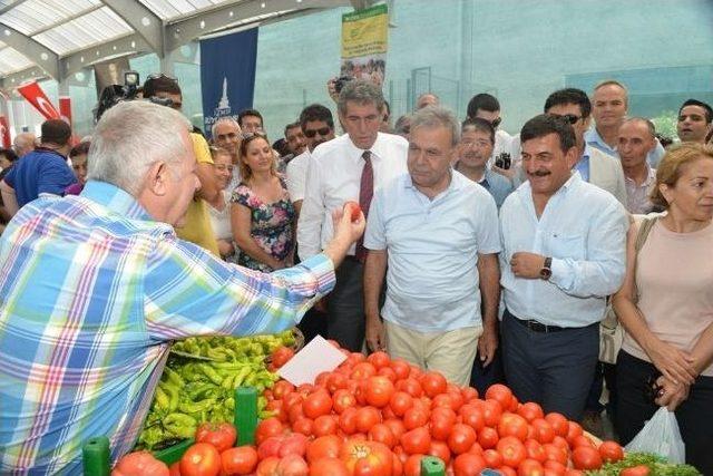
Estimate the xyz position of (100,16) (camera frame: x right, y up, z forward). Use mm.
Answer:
(-5969, 5176, 13219)

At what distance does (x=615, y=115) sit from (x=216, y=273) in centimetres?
366

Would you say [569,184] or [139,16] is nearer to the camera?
[569,184]

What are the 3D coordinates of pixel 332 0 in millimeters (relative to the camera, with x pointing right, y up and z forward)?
(-371, 3673, 8766)

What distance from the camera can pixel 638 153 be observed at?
380 cm

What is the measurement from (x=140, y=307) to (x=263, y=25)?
10.3 meters

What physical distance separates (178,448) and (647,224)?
2.11 metres

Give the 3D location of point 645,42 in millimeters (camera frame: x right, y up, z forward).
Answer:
(3037, 2048, 5949)

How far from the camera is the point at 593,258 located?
2441mm

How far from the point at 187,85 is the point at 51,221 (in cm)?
1312

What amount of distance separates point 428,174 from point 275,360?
109 cm

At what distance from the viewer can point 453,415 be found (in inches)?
67.2

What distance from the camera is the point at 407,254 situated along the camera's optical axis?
2.74 m

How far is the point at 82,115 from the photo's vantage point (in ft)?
58.1

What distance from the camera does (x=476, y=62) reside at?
7449mm

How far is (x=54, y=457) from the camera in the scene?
1384 millimetres

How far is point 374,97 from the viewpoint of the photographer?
129 inches

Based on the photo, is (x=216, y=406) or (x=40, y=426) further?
(x=216, y=406)

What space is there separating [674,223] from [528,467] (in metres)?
1.43

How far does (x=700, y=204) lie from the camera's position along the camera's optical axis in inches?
89.5

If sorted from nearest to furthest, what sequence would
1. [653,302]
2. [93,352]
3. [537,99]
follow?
[93,352]
[653,302]
[537,99]

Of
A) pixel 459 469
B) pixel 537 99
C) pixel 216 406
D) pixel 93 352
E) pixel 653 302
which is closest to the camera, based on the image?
pixel 93 352

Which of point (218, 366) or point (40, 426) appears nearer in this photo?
point (40, 426)
